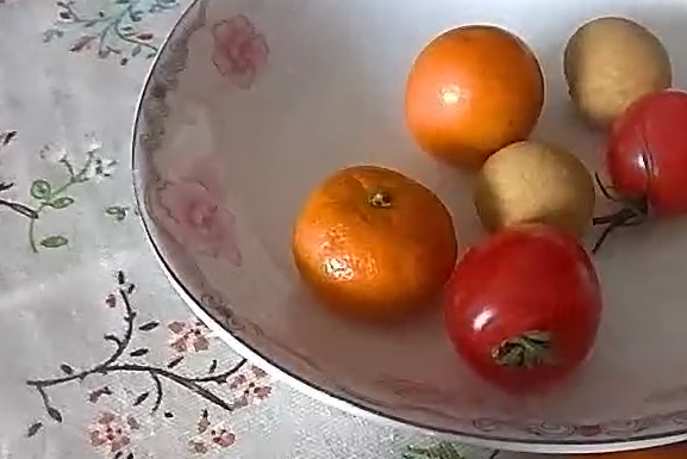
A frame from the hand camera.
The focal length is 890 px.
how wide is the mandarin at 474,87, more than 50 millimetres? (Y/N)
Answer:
N
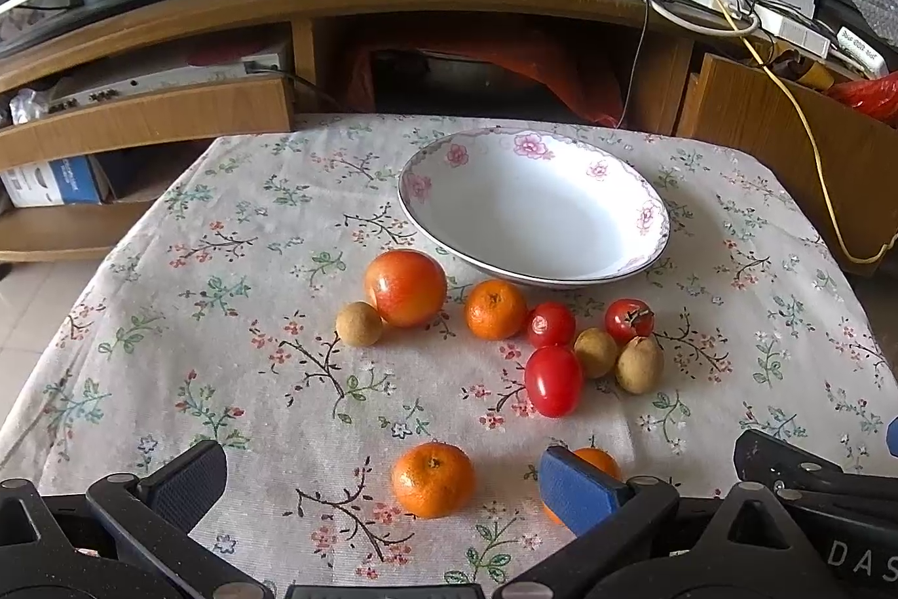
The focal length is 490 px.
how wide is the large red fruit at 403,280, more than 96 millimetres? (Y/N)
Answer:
N
